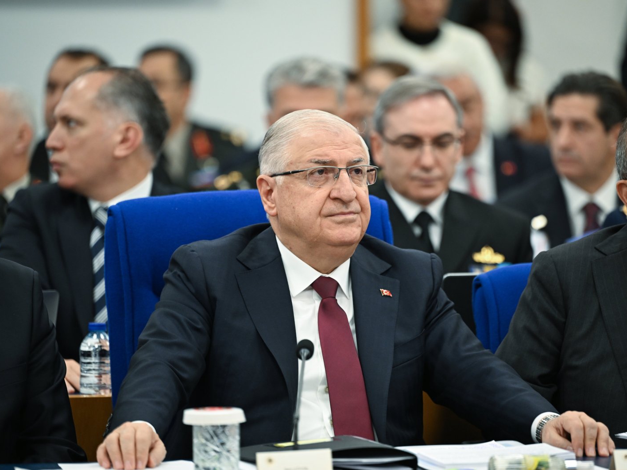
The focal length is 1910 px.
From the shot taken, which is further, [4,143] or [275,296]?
[4,143]

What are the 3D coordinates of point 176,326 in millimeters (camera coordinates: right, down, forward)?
(-339, 226, 4704)

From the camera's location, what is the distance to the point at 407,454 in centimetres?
387

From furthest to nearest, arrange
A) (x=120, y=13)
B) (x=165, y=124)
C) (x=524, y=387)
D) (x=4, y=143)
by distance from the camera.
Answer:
(x=120, y=13) > (x=4, y=143) > (x=165, y=124) > (x=524, y=387)

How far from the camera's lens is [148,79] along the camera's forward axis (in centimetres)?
814

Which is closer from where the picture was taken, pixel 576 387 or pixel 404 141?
pixel 576 387

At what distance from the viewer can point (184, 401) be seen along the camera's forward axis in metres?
4.67

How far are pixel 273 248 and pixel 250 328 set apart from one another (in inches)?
15.0

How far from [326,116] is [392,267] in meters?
0.48

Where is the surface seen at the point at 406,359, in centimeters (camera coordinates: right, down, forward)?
(25, 33, 507)

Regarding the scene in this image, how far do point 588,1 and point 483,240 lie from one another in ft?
27.1

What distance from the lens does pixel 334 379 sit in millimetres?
4855

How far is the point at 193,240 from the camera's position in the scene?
17.7 feet

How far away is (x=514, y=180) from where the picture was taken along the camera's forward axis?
1165 cm

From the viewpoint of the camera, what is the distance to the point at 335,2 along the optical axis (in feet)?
46.3

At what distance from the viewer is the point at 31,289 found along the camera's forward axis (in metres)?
4.69

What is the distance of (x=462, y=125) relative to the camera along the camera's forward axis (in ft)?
28.8

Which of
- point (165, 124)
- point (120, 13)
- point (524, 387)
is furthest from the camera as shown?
point (120, 13)

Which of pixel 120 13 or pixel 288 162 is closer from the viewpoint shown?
pixel 288 162

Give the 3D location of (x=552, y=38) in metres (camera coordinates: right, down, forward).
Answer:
(2.00, -1.64, 15.90)

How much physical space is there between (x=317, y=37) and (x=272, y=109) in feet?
13.2

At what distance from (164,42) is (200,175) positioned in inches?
55.8

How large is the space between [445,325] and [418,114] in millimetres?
3263
